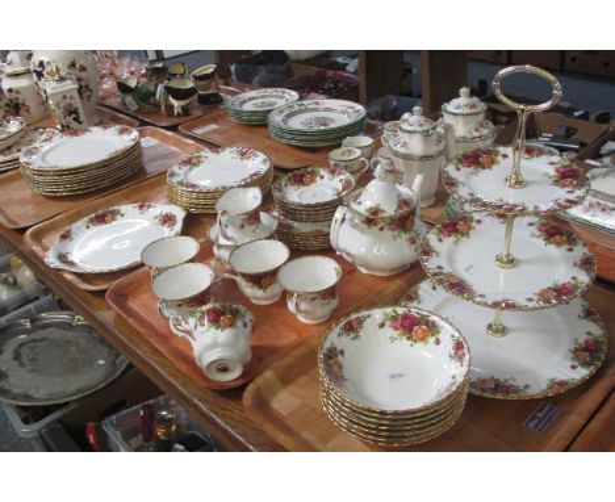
> Find the depth of the cake stand bottom tier plate @ (524, 346).
[1] 3 feet [2] 4 feet [3] 2 feet
2
> Looking at this picture, how long is the cake stand bottom tier plate @ (524, 346)? I need it in feet. Roughly is fine.
1 foot
> How far back from the lens is the wooden tray @ (264, 327)?
[1] 4 feet [2] 12 feet [3] 20 feet [4] 7 feet
1
> I'd like the distance from the camera to the teapot @ (379, 228).
[1] 7 feet [2] 4 feet
2
